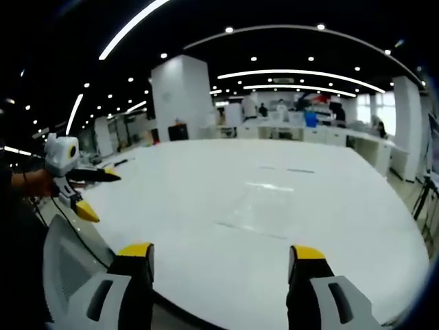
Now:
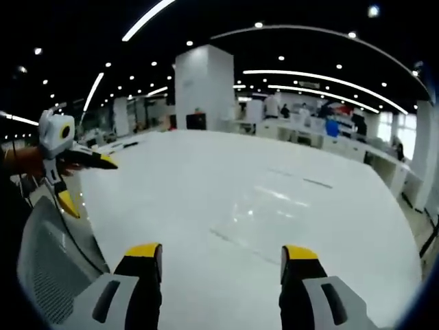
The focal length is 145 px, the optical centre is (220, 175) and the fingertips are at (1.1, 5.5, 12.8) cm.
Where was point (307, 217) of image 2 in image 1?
[297, 200]
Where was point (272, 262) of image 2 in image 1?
[274, 237]
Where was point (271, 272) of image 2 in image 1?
[274, 246]
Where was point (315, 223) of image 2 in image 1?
[305, 204]
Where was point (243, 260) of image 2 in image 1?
[248, 241]
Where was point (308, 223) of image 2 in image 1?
[298, 205]
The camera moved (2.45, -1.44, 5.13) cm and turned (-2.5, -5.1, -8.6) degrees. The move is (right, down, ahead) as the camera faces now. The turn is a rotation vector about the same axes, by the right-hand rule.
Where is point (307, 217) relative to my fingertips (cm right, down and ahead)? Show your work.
In image 1: (297, 200)
Lens distortion: too large to triangulate
Depth by eye ≈ 29.8 cm
Right of the camera ≈ 21.3 cm
Down from the camera ≈ 10.2 cm
From the fingertips = (right, down, depth) - fingertips = (21.3, 10.2, 29.8) - (1.1, 5.5, 12.8) = (20.2, 4.7, 17.0) cm
Would closing now pinch that exact spot? no
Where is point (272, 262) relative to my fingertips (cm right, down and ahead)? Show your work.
In image 1: (274, 237)
Lens distortion: too large to triangulate
Depth by eye ≈ 20.4 cm
Right of the camera ≈ 8.9 cm
Down from the camera ≈ 14.9 cm
From the fingertips = (right, down, depth) - fingertips = (8.9, 14.9, 20.4) - (1.1, 5.5, 12.8) = (7.8, 9.4, 7.6) cm
Would closing now pinch that exact spot? no
